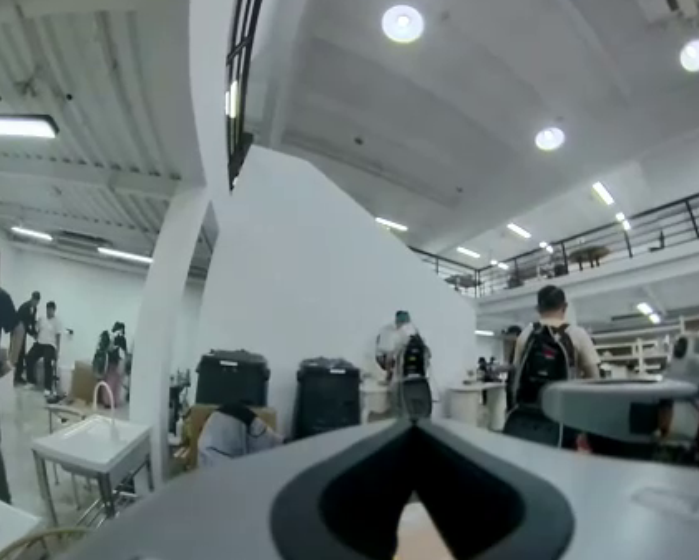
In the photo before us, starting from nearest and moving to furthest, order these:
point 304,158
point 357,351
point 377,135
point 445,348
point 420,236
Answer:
point 357,351 < point 445,348 < point 377,135 < point 304,158 < point 420,236

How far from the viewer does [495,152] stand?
5027 mm

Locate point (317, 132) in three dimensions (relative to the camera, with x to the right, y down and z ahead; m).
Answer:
(-0.890, -3.646, 5.857)

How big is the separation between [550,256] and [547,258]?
0.699ft

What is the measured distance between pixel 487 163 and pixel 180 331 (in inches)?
305.21

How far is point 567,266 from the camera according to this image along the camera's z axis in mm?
4146

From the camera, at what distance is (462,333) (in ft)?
12.382

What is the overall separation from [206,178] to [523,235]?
30.455 ft

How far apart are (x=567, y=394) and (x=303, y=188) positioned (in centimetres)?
354.5

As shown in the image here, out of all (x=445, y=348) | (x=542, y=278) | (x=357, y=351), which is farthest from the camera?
(x=542, y=278)

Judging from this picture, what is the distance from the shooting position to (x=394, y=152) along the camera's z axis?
5.983 meters

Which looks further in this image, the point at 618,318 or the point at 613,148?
the point at 618,318

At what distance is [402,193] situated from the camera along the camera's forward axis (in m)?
7.310

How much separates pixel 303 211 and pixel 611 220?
9237 millimetres

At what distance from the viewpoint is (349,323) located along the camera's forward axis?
309.4 cm

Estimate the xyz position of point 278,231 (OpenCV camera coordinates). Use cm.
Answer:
(-86.7, -58.0, 304.7)

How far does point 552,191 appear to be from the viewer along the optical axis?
209.33 inches

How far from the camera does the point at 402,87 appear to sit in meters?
4.302

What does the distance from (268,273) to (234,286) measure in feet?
1.285

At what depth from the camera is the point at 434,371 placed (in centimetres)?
337.7

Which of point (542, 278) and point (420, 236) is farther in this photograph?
point (420, 236)

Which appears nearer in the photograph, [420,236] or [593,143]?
[593,143]

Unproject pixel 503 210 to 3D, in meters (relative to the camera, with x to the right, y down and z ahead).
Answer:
(4.719, -2.286, 6.705)
